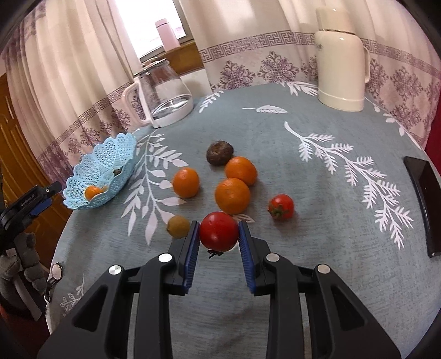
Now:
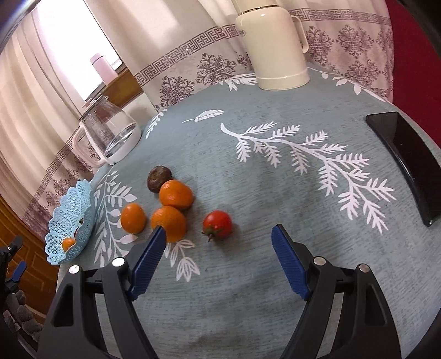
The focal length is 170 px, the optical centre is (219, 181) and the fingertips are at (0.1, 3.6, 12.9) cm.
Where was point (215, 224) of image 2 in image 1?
[283, 206]
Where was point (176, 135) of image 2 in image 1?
[235, 118]
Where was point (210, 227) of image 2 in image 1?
[279, 206]
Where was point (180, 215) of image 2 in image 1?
[248, 190]
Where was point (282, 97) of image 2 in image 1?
[339, 116]
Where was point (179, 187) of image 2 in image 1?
[249, 165]
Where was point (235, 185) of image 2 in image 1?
[296, 178]
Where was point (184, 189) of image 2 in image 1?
[253, 168]
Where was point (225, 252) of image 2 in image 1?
[282, 233]
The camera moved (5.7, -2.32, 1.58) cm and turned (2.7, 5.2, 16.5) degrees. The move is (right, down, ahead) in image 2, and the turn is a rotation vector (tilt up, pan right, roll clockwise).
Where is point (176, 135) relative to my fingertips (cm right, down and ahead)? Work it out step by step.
Same point in image 1: (235, 118)
Lens distortion: too large to triangulate
Depth by eye ≈ 33.9 cm
Right of the camera ≈ -8.8 cm
Down from the camera ≈ -9.8 cm
From the fingertips = (right, down, depth) − fingertips = (-8.8, -9.8, 33.9) − (0.1, 3.6, 12.9) = (-8.9, -13.4, 21.0) cm
Is that point where the fingertips would close? no
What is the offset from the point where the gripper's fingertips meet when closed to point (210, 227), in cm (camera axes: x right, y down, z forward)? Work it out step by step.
Same point in image 1: (279, 206)
Lens distortion: too large to triangulate
Depth by eye ≈ 14.5 cm
Right of the camera = (x − centre x) × depth / focal length = (210 − 219) × 14.5 / 170 = -0.8 cm
Down from the camera = (y − centre y) × depth / focal length = (227 − 181) × 14.5 / 170 = 3.9 cm
From the fingertips = (right, down, depth) − fingertips = (-0.8, 3.9, 14.5) − (0.1, 3.6, 12.9) = (-0.9, 0.3, 1.6) cm
Is that point where the fingertips would close? maybe
